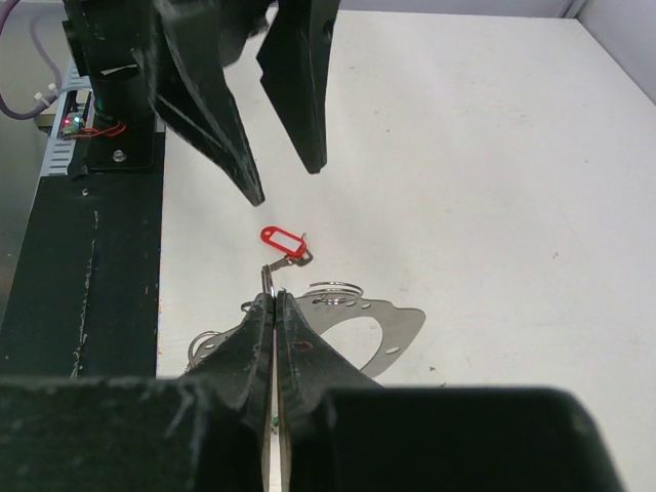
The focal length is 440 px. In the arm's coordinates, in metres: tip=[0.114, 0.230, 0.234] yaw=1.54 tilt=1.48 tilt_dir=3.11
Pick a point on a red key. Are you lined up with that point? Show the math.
Red key: pixel (277, 236)
Spot straight below the gripper: (256, 440)
Error right in the picture ≈ 0.014 m
Error up in the picture ≈ 0.194 m
Picture right, in the arm's axes = (cos(yaw), sin(yaw)) = (cos(1.54), sin(1.54)) = (0.031, 1.000)
Picture up, in the arm's axes = (-sin(yaw), cos(yaw)) = (-1.000, 0.031)
Move = error right × picture right + error up × picture up = 0.014 × (0.031, 1.000) + 0.194 × (-1.000, 0.031) = (-0.194, 0.020) m
Target = tip + move = (0.114, 0.230) + (-0.194, 0.020) = (-0.080, 0.250) m
Distance to move = √((-0.194)² + 0.020²) = 0.195 m
Lined up (within 0.02 m)? 0.195 ≥ 0.02, so no
